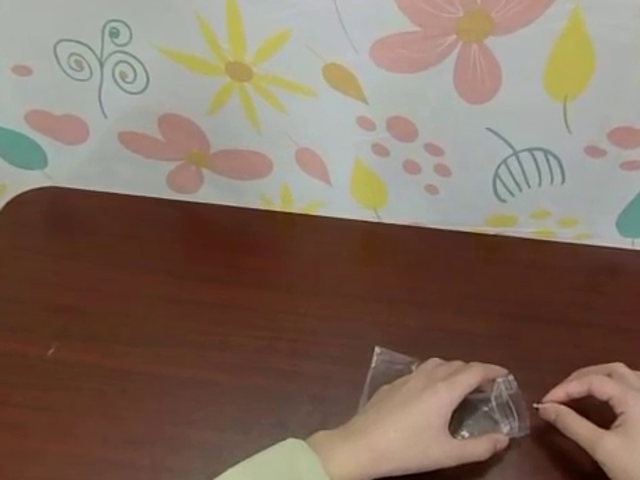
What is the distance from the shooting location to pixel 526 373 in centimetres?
56.9

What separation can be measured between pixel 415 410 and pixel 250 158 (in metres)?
0.322

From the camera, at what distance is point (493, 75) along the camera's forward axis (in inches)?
20.01

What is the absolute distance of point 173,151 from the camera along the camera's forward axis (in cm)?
68.2

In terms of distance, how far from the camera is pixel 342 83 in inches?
21.34

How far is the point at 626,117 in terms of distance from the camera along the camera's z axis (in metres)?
0.516

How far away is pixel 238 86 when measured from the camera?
569 millimetres

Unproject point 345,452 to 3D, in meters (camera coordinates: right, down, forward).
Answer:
(0.018, 0.164, 0.449)

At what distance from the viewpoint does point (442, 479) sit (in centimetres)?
51.6

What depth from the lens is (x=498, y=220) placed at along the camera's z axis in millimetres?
674

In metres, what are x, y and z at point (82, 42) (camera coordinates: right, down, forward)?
(-0.200, -0.186, 0.596)

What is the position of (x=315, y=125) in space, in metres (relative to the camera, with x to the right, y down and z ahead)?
(-0.002, -0.112, 0.592)

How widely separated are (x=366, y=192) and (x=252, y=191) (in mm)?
127

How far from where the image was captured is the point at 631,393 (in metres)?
0.452
